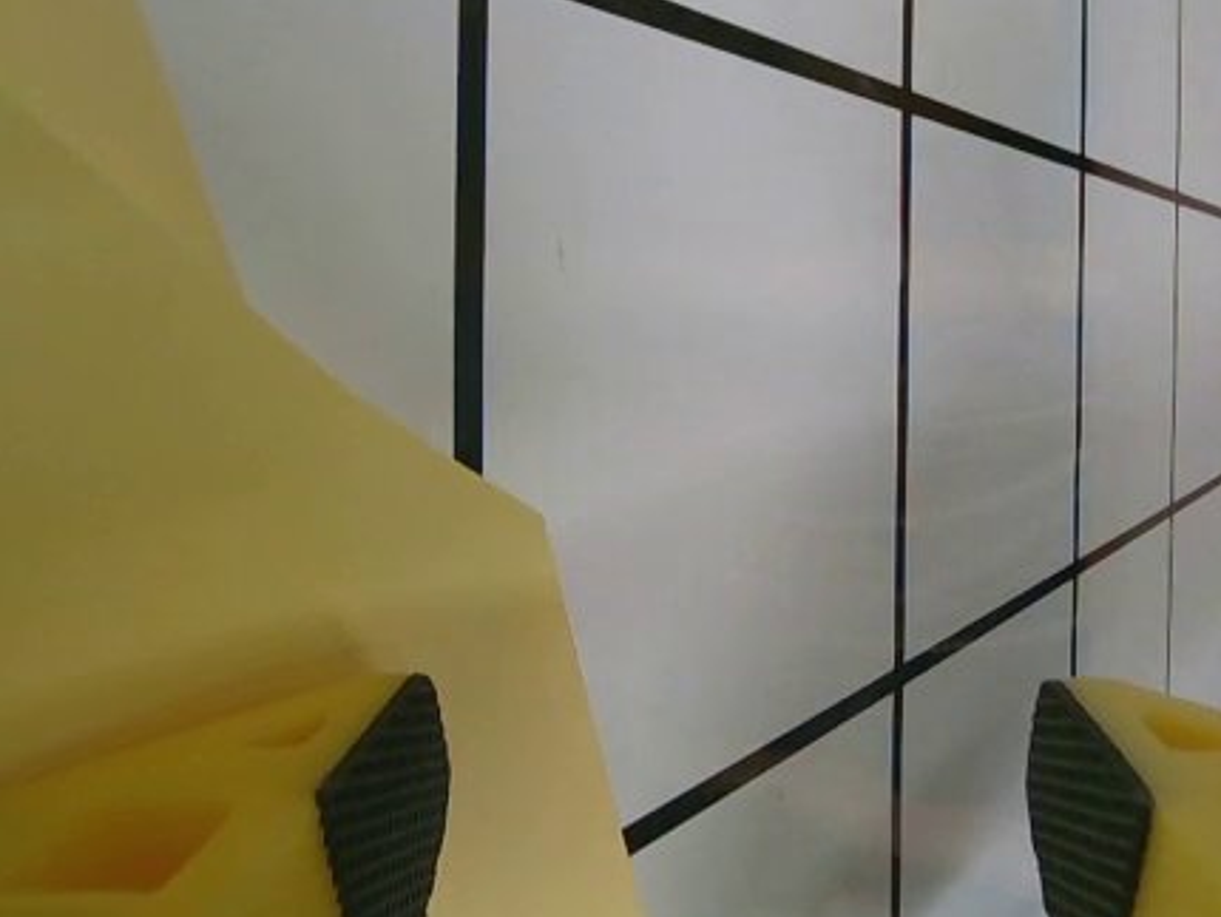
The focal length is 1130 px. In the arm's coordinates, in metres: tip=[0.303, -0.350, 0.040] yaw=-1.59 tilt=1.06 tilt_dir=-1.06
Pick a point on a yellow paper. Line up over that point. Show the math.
Yellow paper: pixel (109, 518)
Going straight down, the gripper lands at: (474, 664)
Offset right in the image ≈ -0.035 m
Offset up in the image ≈ 0.019 m
Image right, in the arm's axes = (cos(yaw), sin(yaw)) = (cos(-1.59), sin(-1.59)) = (-0.019, -1.000)
Image up, in the arm's axes = (-sin(yaw), cos(yaw)) = (1.000, -0.019)
Move = offset right × image right + offset up × image up = -0.035 × (-0.019, -1.000) + 0.019 × (1.000, -0.019) = (0.020, 0.035) m
Goal = tip + move = (0.303, -0.350) + (0.020, 0.035) = (0.323, -0.315) m
Length of the move = √(0.020² + 0.035²) = 0.040 m
Lined up before moving (within 0.02 m)? 0.040 ≥ 0.02, so no
